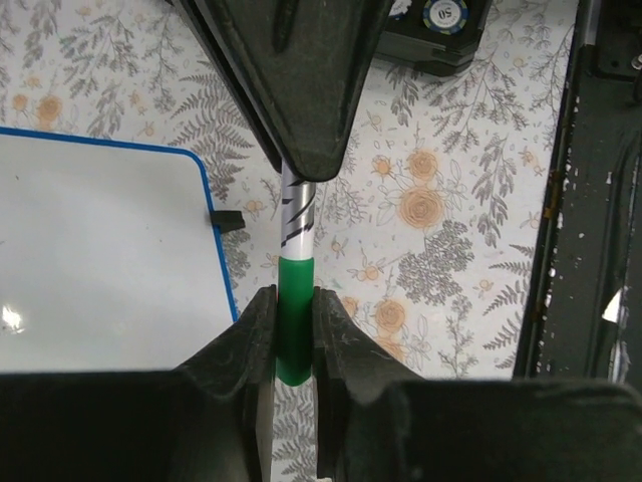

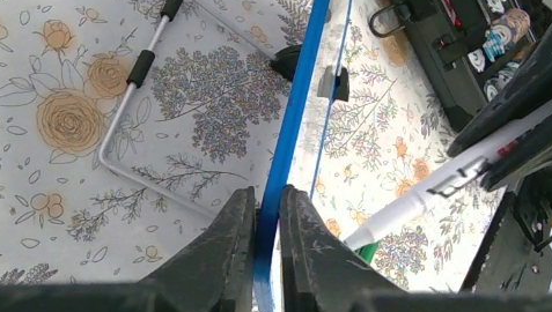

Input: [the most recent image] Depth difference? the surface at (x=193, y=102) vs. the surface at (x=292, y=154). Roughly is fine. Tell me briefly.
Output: Roughly 21 cm.
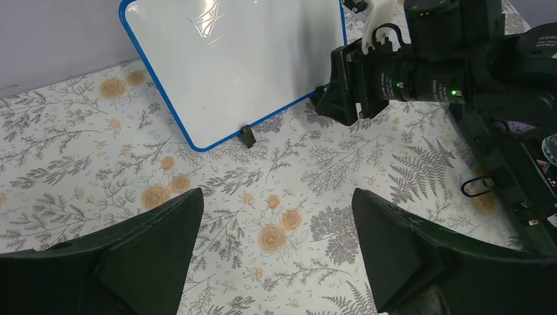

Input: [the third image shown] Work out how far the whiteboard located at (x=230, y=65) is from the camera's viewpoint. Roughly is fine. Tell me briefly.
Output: 39 cm, roughly.
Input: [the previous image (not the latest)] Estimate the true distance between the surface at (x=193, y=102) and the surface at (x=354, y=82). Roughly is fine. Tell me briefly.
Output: They're about 19 cm apart.
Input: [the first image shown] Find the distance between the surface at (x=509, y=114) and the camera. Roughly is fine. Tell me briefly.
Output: The camera is 42 cm from the surface at (x=509, y=114).
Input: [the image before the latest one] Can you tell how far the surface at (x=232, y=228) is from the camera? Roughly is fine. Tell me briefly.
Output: 11 cm from the camera.
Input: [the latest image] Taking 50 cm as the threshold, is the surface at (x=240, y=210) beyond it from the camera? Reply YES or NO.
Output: NO
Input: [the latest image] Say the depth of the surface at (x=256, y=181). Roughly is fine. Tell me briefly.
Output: Approximately 44 cm.
